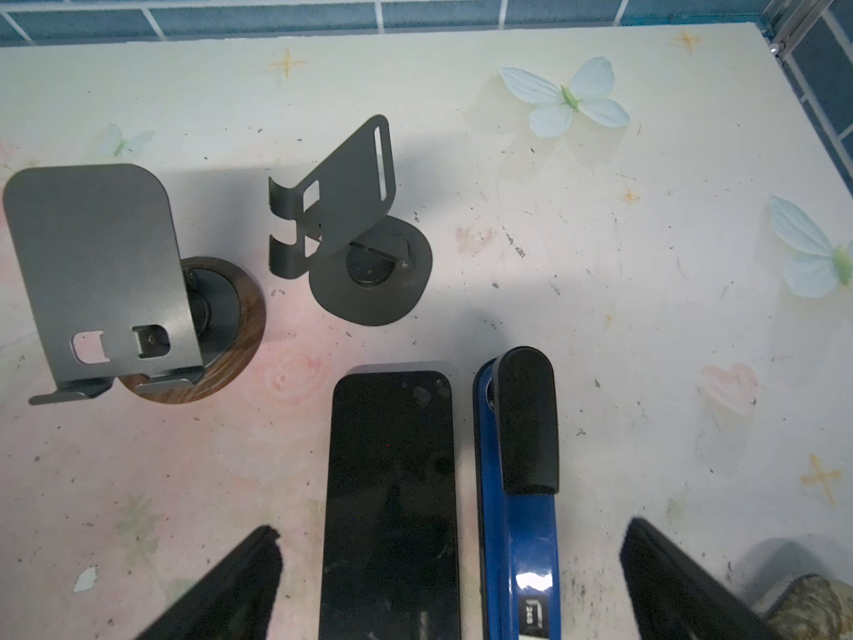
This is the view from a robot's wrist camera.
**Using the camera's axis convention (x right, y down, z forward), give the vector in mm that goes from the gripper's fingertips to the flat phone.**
(-29, 35, 106)

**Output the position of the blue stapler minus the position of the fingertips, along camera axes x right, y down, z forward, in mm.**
(33, 30, 68)

